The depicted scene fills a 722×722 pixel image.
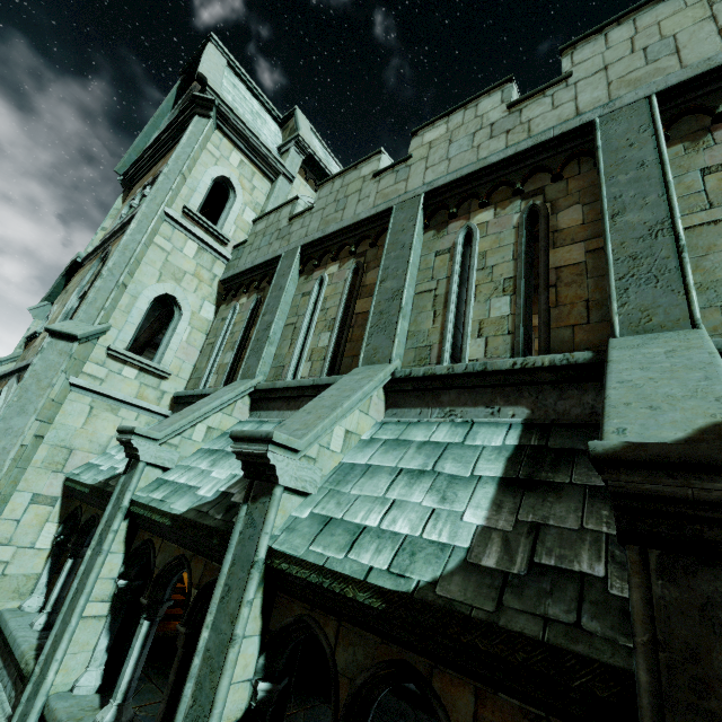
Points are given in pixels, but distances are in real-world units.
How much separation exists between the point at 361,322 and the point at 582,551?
183 inches

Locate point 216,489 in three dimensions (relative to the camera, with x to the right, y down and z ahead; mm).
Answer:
(-1860, 1643, 4633)

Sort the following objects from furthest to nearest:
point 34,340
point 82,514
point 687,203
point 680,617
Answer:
point 34,340 → point 82,514 → point 687,203 → point 680,617

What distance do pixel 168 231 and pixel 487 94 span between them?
8.13 metres

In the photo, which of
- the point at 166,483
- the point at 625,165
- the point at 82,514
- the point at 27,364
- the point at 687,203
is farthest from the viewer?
the point at 27,364

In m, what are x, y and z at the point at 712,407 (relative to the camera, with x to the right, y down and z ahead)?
(2.10, 0.28, 2.16)

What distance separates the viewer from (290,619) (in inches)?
124

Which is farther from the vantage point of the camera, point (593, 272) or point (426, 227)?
point (426, 227)

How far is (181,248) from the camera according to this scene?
32.1 feet

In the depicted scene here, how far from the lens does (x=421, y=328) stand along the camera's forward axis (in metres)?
5.39

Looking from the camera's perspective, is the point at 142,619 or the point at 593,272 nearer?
the point at 593,272

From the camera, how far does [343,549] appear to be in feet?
9.70

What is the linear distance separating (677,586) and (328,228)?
303 inches

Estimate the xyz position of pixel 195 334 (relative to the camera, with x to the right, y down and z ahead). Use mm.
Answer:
(-4528, -726, 9891)

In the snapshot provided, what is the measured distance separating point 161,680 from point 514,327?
9340 millimetres

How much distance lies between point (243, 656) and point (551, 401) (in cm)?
375

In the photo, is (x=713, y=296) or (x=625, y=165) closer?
(x=713, y=296)

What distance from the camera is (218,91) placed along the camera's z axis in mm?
10570

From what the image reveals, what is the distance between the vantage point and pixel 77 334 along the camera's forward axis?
24.0 ft

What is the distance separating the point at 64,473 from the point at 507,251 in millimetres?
9308

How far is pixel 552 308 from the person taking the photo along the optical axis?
4301mm

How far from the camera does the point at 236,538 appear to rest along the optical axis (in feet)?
11.5

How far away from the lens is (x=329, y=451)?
4145 millimetres
